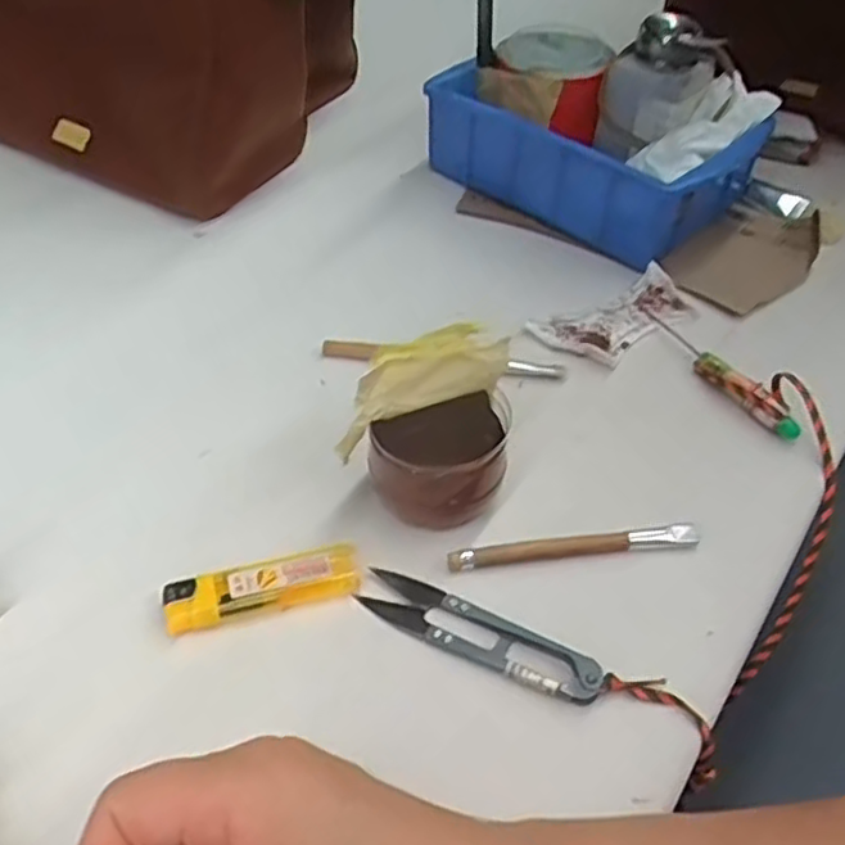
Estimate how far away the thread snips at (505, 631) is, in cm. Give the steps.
Edges: (361, 594), (595, 699)
Physical size: about 10.2 cm
Apparent size = sqrt((595 - 361)^2 + (699 - 594)^2) = 256 px
Focal length: about 850 px
Depth = focal length * physical size / apparent size = 850 * 10.2 / 256 = 33.9 cm
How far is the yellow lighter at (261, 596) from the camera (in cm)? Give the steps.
Edges: (162, 612), (359, 564)
Physical size: about 8.3 cm
Apparent size = sqrt((359 - 162)^2 + (612 - 564)^2) = 203 px
Depth = focal length * physical size / apparent size = 850 * 8.3 / 203 = 34.8 cm
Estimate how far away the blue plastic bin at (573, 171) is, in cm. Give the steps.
Edges: (424, 91), (758, 156)
Physical size: about 22.3 cm
Apparent size = sqrt((758 - 424)^2 + (156 - 91)^2) = 340 px
Depth = focal length * physical size / apparent size = 850 * 22.3 / 340 = 55.8 cm
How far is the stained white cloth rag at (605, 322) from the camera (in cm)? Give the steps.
Edges: (537, 341), (671, 278)
Physical size: about 8.4 cm
Apparent size = sqrt((671 - 537)^2 + (341 - 278)^2) = 148 px
Depth = focal length * physical size / apparent size = 850 * 8.4 / 148 = 48.2 cm
